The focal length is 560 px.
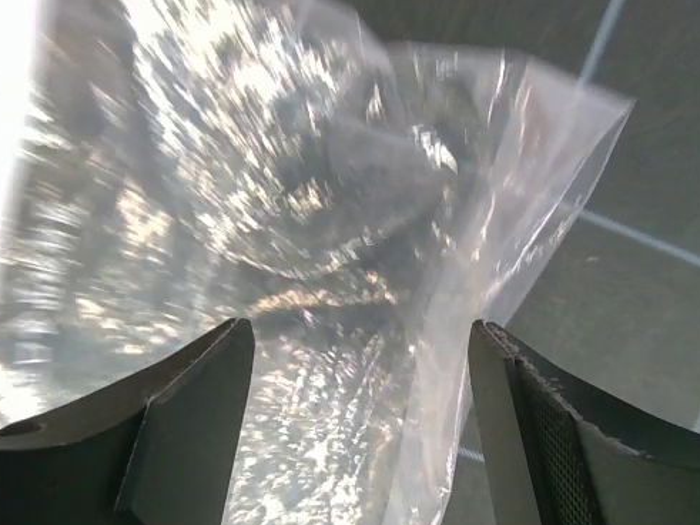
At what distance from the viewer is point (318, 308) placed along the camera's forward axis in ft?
0.737

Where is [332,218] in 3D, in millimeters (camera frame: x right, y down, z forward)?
(-7, -17, 220)

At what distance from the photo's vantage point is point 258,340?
226 millimetres

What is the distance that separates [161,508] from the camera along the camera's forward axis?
91mm

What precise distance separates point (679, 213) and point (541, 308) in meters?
0.067

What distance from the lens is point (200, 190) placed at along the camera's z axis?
222mm

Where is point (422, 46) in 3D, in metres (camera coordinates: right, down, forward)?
(0.028, -0.082, 0.211)

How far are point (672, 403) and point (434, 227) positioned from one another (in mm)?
125

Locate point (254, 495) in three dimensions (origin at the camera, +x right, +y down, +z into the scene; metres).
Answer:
(-0.040, 0.097, 0.232)

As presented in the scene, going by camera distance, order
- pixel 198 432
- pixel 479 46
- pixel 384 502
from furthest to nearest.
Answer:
pixel 384 502 → pixel 479 46 → pixel 198 432

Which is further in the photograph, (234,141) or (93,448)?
(234,141)

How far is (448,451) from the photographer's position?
229mm

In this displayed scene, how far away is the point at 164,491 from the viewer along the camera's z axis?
9.2cm

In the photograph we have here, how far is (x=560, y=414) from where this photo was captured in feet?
0.274

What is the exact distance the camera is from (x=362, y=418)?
22.8 centimetres

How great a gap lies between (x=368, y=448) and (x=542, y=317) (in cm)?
8.9

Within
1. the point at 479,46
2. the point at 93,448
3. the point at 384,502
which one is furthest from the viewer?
the point at 384,502

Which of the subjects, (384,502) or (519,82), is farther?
(384,502)

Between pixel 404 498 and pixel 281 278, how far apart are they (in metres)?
0.106

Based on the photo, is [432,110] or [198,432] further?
[432,110]

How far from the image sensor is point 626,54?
0.691 ft

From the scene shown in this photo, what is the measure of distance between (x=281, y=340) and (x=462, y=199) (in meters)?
0.091

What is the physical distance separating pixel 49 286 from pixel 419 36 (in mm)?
174
